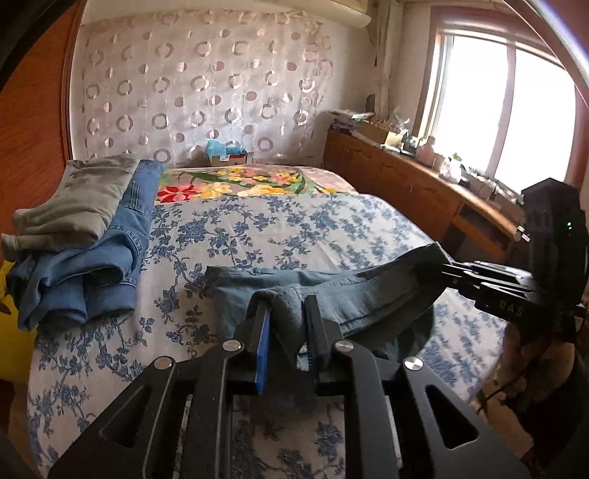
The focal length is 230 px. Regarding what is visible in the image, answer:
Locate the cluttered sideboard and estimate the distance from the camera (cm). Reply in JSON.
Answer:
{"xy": [404, 174], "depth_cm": 135.8}

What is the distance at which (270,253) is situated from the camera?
0.994 ft

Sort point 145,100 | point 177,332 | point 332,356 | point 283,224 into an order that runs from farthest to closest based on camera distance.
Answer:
1. point 145,100
2. point 283,224
3. point 177,332
4. point 332,356

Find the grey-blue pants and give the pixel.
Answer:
(352, 290)

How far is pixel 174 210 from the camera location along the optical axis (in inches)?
14.10

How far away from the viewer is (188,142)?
5.320ft

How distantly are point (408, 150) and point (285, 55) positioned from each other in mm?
1309

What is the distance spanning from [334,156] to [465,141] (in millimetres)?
1230

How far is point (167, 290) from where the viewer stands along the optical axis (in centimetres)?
22.6

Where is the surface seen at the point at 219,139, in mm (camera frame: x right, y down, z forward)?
(-586, -932, 1724)

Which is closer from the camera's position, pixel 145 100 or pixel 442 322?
pixel 442 322

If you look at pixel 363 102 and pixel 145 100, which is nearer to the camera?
pixel 145 100

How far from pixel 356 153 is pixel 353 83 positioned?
2.726 ft

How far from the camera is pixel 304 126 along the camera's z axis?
1874 mm

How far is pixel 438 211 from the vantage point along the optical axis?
1.167 m

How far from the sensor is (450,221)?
3.620ft

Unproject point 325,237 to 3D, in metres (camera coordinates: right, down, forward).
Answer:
(0.056, -0.017, 0.348)

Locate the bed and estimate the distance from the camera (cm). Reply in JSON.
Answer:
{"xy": [258, 228], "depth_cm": 34.7}

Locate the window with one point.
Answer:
(504, 111)

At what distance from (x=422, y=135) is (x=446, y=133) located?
22.7 cm

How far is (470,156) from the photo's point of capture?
1.197m
